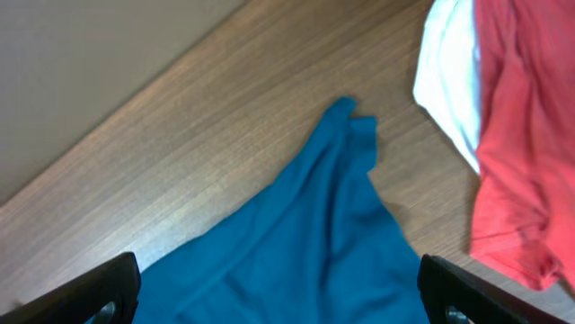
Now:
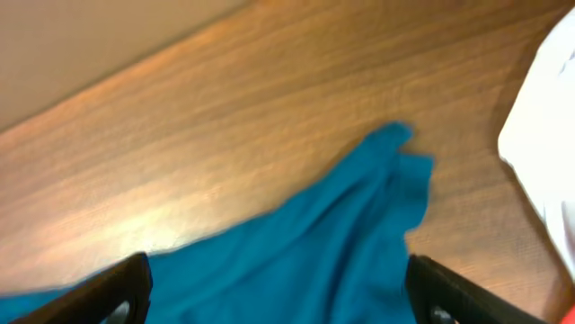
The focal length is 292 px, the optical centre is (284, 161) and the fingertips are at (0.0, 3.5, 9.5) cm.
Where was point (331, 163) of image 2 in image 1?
[305, 137]
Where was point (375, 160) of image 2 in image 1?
[334, 127]
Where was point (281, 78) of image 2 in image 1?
[252, 84]
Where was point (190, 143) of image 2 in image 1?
[194, 151]
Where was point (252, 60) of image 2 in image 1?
[226, 76]
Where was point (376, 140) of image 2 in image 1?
[332, 113]
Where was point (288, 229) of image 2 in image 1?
[286, 193]
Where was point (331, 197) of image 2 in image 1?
[311, 161]
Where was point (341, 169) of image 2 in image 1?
[313, 140]
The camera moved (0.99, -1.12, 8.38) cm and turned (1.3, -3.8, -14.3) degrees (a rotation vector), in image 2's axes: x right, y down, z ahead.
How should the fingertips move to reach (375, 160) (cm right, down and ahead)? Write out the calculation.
Match in image 1: (334, 127)
Lens distortion: small
Corrected for the turn = (334, 127) rotated by (-1.3, 3.8, 14.3) degrees = (360, 149)
Shift in x = 360 - 375 = -15 px
Pixels from centre = 360 - 284 = 76 px
Depth = (focal length × move right - pixels from centre × move ahead) / shift = (292 × 0.99 - 76 × 8.38) / (-15) = (289.08 - 636.88) / (-15) = -347.8 / (-15) = 23.2 cm
Right of the camera = (x - centre x) × depth / focal length = (375 - 284) × 23.2 / 292 = 7.2 cm
Down from the camera = (y - centre y) × depth / focal length = (160 - 161) × 23.2 / 292 = -0.1 cm
From the fingertips = (right, down, depth) - fingertips = (7.2, -0.1, 23.2) - (0.0, 3.5, 9.5) = (7.2, -3.6, 13.7) cm
Between the fingers? no
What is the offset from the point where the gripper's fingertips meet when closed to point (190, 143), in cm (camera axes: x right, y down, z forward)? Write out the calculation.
Match in image 1: (194, 151)
Lens distortion: small
Corrected for the turn = (194, 151) rotated by (-1.3, 3.8, 14.3) degrees = (219, 139)
Shift in x = 219 - 190 = 29 px
Pixels from centre = 219 - 284 = -65 px
Depth = (focal length × move right - pixels from centre × move ahead) / shift = (292 × 0.99 - (-65) × 8.38) / 29 = (289.08 - (-544.7)) / 29 = 833.78 / 29 = 28.8 cm
Right of the camera = (x - centre x) × depth / focal length = (190 - 284) × 28.8 / 292 = -9.3 cm
Down from the camera = (y - centre y) × depth / focal length = (143 - 161) × 28.8 / 292 = -1.8 cm
From the fingertips = (right, down, depth) - fingertips = (-9.3, -1.8, 28.8) - (0.0, 3.5, 9.5) = (-9.3, -5.3, 19.3) cm
Between the fingers? no
